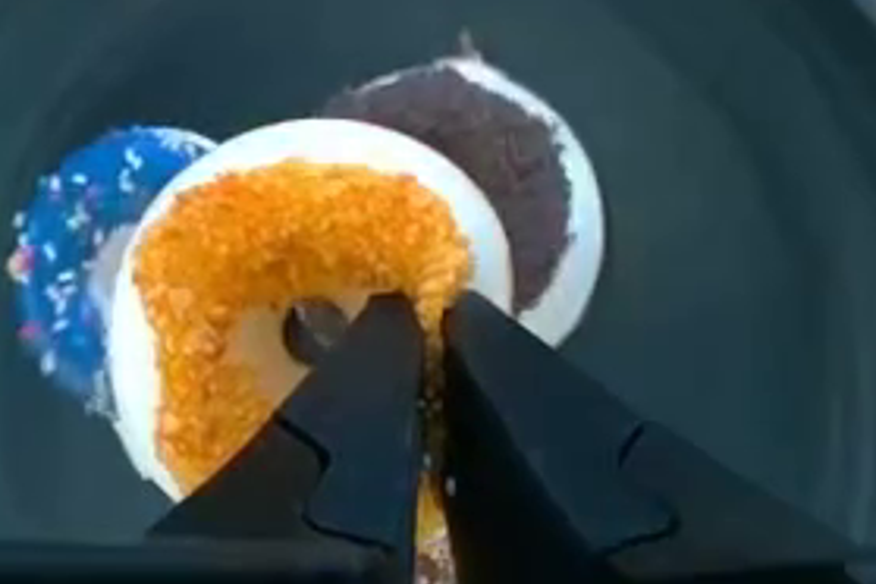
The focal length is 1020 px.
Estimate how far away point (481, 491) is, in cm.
8.2
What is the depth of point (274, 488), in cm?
6.4
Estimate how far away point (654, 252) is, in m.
0.155
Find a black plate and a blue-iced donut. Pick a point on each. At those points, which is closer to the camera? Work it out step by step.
Black plate: pixel (795, 315), depth ~ 14.3 cm
Blue-iced donut: pixel (73, 246), depth ~ 16.8 cm
Compare the depths: 14.3 < 16.8
Answer: black plate
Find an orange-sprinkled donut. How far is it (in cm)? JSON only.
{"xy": [290, 290], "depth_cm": 11.1}
